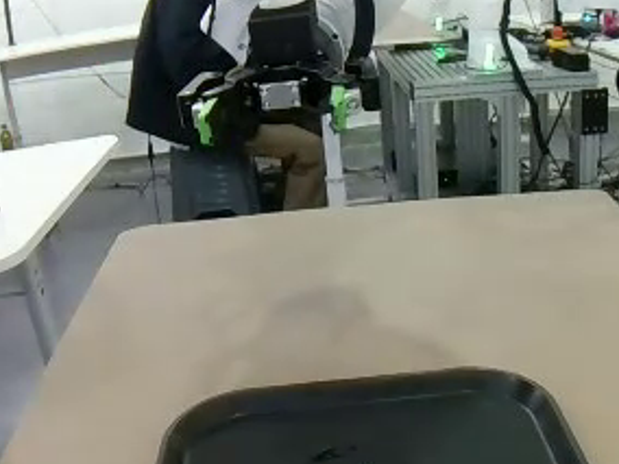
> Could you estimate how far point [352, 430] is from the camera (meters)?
0.511 meters
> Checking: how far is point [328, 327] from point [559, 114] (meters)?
2.157 meters
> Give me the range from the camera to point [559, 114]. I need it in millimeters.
2583 millimeters
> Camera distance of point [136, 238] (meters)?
0.915 meters
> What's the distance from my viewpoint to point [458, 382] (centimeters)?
53.7 centimeters
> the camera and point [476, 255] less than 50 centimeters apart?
no
